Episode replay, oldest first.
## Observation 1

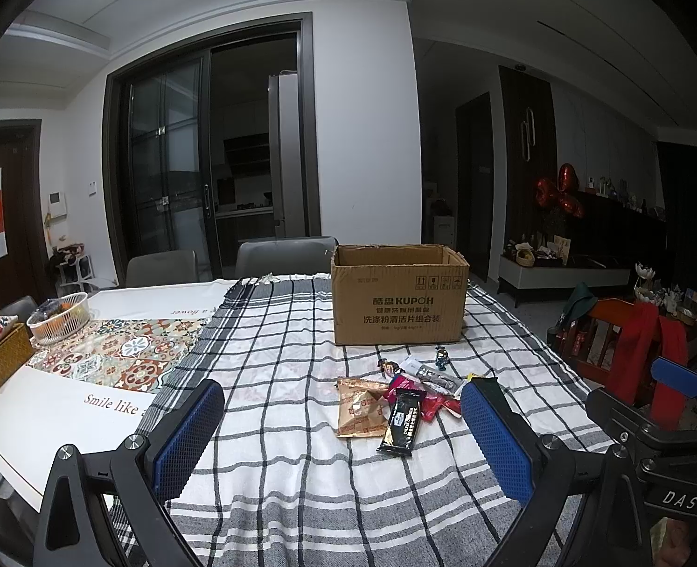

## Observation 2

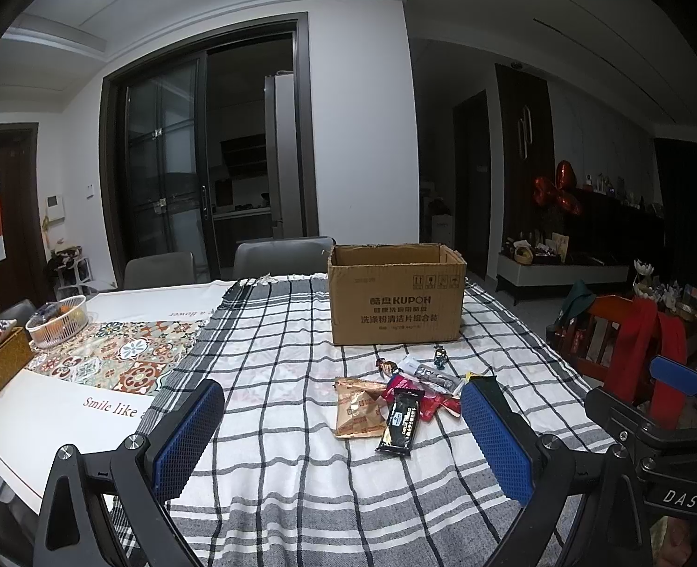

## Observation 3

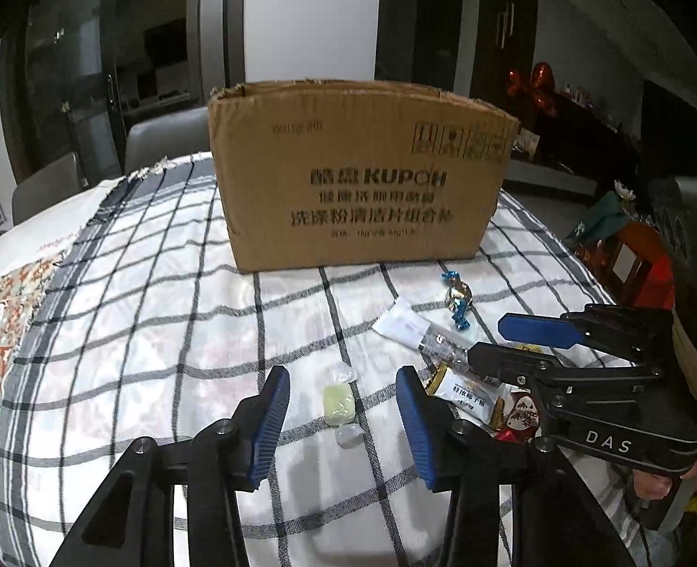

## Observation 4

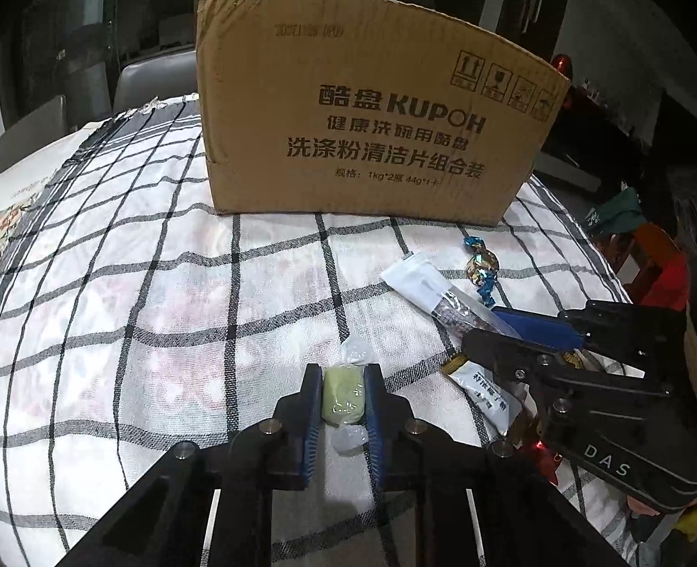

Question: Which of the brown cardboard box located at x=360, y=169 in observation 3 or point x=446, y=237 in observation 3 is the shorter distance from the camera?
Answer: I'd say the brown cardboard box located at x=360, y=169 in observation 3.

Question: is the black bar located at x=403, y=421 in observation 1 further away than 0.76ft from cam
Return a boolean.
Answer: True

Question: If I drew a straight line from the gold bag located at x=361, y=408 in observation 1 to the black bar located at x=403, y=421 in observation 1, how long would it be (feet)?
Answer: Looks like 0.2ft.

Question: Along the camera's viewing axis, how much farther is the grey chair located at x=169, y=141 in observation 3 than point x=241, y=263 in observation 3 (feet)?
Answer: It's 0.9ft deeper.

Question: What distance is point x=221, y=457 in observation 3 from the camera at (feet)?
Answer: Roughly 0.2ft.

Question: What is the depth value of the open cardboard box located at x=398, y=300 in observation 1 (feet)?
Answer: Looks like 1.5ft.

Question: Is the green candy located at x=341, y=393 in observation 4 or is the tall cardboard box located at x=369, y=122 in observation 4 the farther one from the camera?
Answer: The tall cardboard box is the farther one.

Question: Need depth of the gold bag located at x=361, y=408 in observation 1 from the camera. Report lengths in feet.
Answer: 1.0ft, roughly.

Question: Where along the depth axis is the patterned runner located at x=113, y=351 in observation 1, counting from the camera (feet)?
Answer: The camera is 1.6ft from the patterned runner located at x=113, y=351 in observation 1.

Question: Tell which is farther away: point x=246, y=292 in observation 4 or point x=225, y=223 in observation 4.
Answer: Point x=225, y=223 in observation 4 is more distant.

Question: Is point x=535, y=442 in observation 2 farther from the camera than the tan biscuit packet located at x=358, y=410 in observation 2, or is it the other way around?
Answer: I think the tan biscuit packet located at x=358, y=410 in observation 2.

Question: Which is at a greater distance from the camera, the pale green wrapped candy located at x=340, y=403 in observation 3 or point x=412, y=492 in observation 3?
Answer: It's the pale green wrapped candy located at x=340, y=403 in observation 3.

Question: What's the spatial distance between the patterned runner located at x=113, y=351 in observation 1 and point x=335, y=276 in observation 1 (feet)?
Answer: I'd say 1.8ft.

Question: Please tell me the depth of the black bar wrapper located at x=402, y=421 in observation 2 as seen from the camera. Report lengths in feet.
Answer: Its depth is about 1.0ft.

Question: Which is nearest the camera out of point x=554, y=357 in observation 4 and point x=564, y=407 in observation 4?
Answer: Point x=564, y=407 in observation 4 is nearer.

